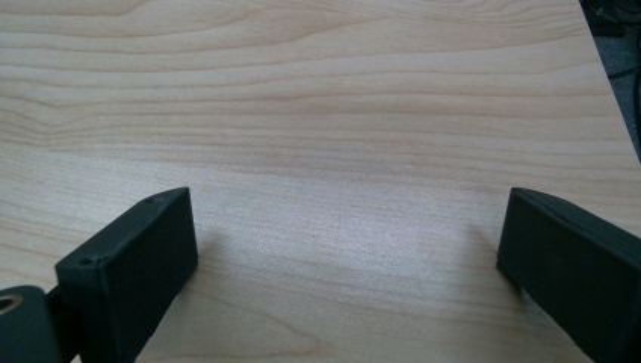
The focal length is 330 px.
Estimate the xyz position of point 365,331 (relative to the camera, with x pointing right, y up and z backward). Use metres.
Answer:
(0.012, -0.041, -0.090)

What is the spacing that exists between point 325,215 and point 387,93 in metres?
0.06

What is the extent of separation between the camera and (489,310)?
0.302 feet

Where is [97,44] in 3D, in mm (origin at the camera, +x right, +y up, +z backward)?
(-96, 59, -140)

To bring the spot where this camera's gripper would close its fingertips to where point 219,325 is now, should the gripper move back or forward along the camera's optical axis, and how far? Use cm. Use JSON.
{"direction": "back", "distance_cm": 2.2}

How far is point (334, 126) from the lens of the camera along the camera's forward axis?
0.12 m

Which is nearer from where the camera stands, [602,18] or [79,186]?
[79,186]

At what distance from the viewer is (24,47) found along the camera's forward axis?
0.14m

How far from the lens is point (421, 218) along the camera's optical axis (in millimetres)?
105

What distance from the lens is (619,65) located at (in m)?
1.14

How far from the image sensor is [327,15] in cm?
14.9

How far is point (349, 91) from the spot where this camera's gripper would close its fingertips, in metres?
0.04

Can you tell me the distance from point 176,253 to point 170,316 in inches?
1.11

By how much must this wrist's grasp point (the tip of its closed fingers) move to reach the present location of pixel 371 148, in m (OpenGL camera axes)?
(0.009, 0.018, -0.004)

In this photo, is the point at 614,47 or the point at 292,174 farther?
the point at 614,47

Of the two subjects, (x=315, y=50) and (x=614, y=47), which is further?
(x=614, y=47)

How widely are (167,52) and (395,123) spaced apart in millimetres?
100

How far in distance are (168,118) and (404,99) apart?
0.294 ft

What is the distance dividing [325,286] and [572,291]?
0.06m

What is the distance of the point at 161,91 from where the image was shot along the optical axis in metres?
0.13

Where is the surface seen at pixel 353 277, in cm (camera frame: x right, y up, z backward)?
(1.0, -2.8, -9.6)

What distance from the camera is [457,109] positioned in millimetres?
125

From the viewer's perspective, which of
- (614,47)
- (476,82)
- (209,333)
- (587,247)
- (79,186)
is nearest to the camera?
(587,247)

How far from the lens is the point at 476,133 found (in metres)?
0.12

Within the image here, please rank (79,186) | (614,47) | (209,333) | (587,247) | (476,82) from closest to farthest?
(587,247) < (209,333) < (79,186) < (476,82) < (614,47)

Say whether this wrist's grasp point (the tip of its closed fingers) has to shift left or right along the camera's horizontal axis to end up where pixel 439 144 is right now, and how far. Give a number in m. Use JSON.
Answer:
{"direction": "right", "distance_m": 0.034}
